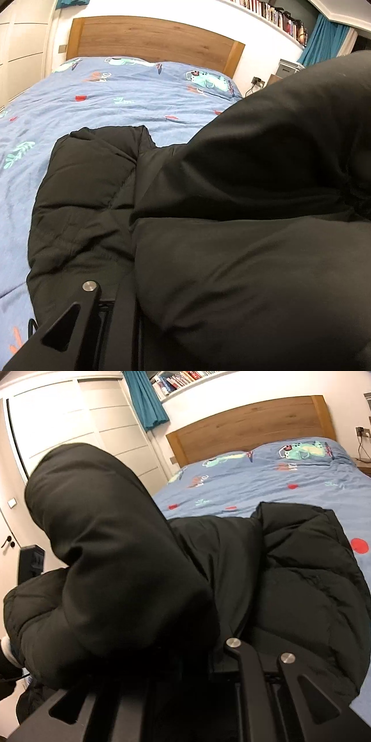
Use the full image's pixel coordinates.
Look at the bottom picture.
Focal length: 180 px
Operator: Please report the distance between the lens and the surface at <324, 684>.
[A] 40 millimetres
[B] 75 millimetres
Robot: A
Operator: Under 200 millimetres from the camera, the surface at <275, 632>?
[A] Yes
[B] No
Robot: A
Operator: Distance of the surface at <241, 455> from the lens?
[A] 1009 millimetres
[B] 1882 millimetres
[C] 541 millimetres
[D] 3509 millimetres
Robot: A
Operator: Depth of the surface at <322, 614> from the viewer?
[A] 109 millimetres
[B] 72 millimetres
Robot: A
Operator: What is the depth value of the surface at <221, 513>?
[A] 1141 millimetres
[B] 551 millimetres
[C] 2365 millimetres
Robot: B
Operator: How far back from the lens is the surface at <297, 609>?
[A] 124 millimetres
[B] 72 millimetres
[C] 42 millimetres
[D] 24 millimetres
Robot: A
